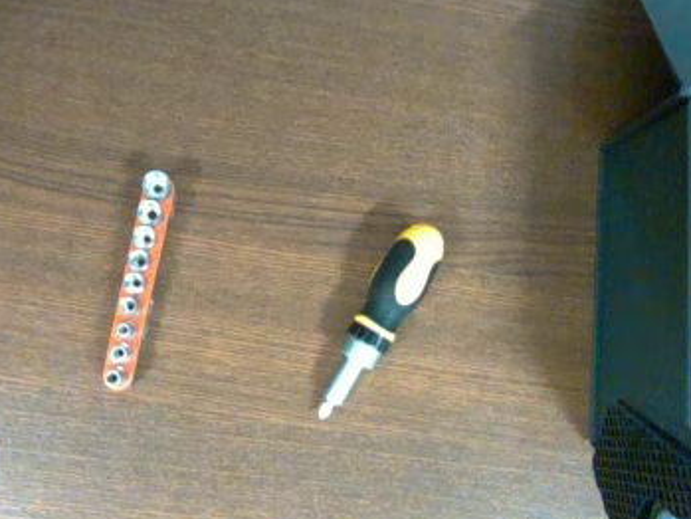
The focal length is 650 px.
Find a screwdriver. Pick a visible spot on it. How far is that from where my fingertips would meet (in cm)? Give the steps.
Where the fingertips would meet: pixel (292, 436), depth: about 9.5 cm
Screwdriver: pixel (404, 274), depth: about 34.7 cm
Forward = object depth - fingertip depth = 34.7 - 9.5 = 25.2 cm
Right of the fingertips: about 5.8 cm
Down from the fingertips: about 0.1 cm
Straight-line distance = sqrt(forward^2 + right^2 + down^2) = sqrt(25.2^2 + 5.8^2 + 0.1^2) = 25.9 cm
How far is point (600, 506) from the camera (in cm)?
35.3
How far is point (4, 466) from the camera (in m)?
0.340
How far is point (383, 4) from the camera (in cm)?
41.9
